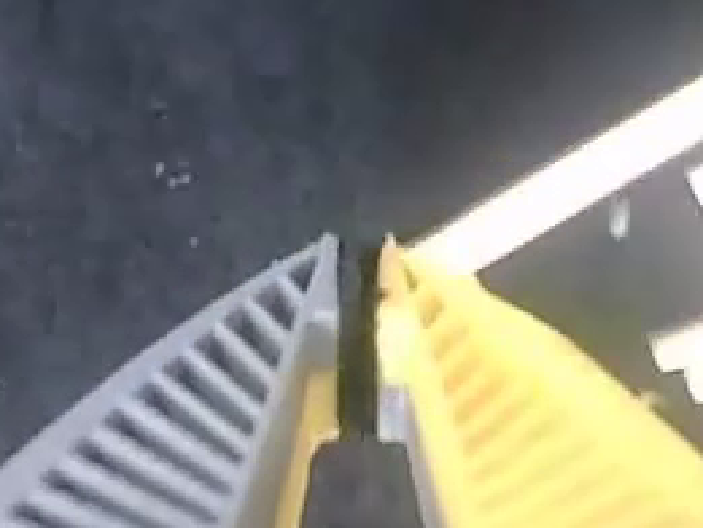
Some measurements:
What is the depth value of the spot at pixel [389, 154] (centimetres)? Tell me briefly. 14.0 cm.
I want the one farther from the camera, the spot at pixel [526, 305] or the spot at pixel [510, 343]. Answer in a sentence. That's the spot at pixel [526, 305].
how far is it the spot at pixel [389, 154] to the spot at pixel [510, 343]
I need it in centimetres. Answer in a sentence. It's about 3.1 cm.
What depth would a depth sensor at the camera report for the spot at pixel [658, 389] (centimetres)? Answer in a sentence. It's roughly 15.0 cm from the lens.
